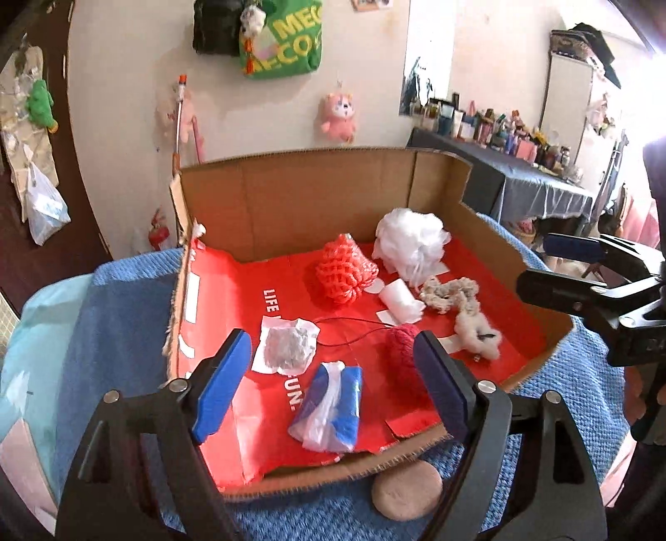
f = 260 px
1. Which is further off, the blue-white pack @ column 331, row 409 or the red liner @ column 250, row 287?
the red liner
2. Give me the range from the camera to the white sachet @ column 284, row 346.
roughly 22.2 centimetres
3. If I'm looking through this camera, how far away is the red knit ball @ column 399, row 346?
roughly 20.7 centimetres
4. What's the additional depth of the box @ column 316, row 208 compared with the white roll @ column 399, row 301?
roughly 4.3 centimetres
5. In the actual world, the white sachet @ column 284, row 346 is how far from the red knit ball @ column 399, row 346?
roughly 10.2 centimetres
6. Can you tell how far the white pouf @ column 412, row 240 is from the camera?
roughly 28.2 centimetres
7. i need the depth for the blue towel @ column 125, row 311
roughly 23.7 centimetres
8. Where along the depth axis is point column 147, row 191, counting from the camera?
roughly 104.2 centimetres
